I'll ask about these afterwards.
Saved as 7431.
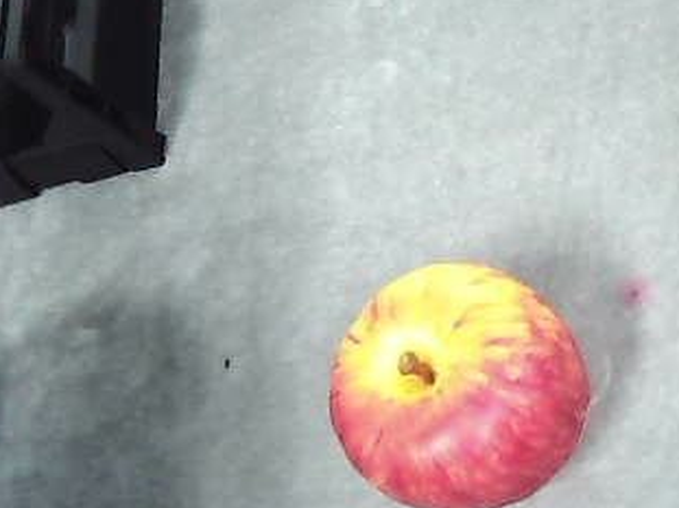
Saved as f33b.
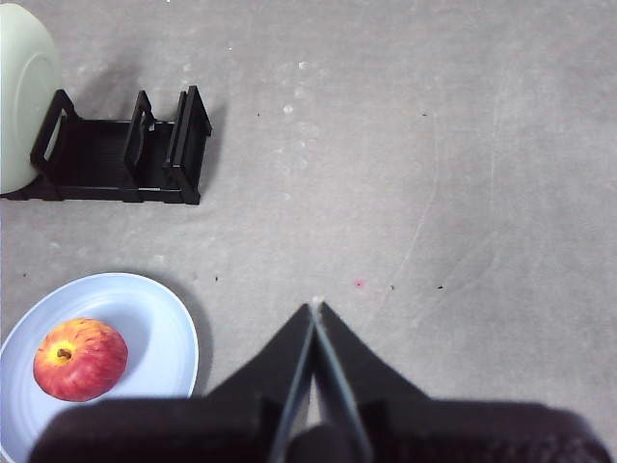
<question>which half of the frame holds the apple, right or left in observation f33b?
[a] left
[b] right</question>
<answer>a</answer>
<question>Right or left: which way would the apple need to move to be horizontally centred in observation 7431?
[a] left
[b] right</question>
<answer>a</answer>
